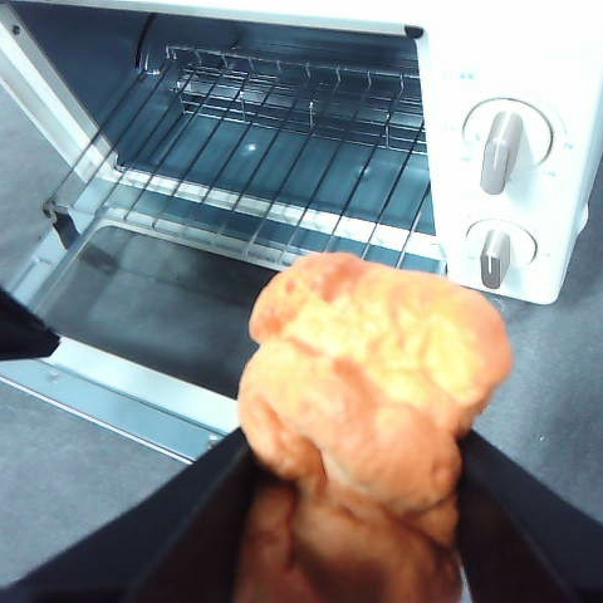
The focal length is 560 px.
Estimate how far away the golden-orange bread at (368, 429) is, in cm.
10.5
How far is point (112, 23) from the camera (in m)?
0.399
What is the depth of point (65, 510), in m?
0.350
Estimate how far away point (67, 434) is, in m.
0.378
